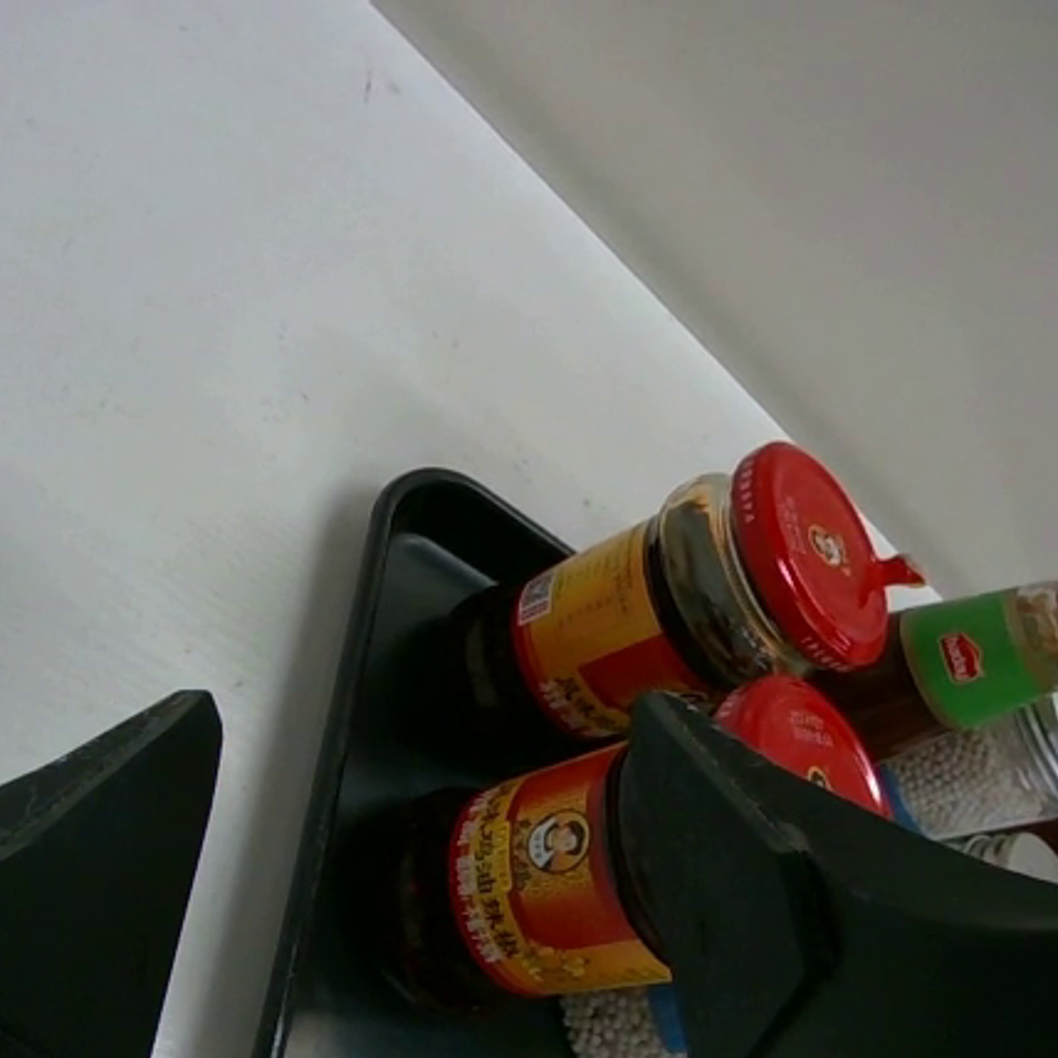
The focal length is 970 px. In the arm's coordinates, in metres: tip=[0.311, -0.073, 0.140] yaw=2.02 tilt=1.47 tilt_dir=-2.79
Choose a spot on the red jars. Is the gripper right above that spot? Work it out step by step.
Red jars: pixel (668, 619)
Spot straight below the gripper: (70, 881)
Gap right in the image: about 0.109 m
Gap up in the image: about 0.071 m
Image right, in the arm's axes = (cos(yaw), sin(yaw)) = (cos(2.02), sin(2.02)) = (-0.434, 0.901)
Image up, in the arm's axes = (-sin(yaw), cos(yaw)) = (-0.901, -0.434)
Move = gap right * image right + gap up * image up = 0.109 * (-0.434, 0.901) + 0.071 * (-0.901, -0.434) = (-0.111, 0.067) m
Target = tip + move = (0.311, -0.073) + (-0.111, 0.067) = (0.200, -0.006) m
Length of the move = sqrt((-0.111)^2 + 0.067^2) = 0.130 m
Lined up (within 0.02 m)? 0.130 >= 0.02, so no
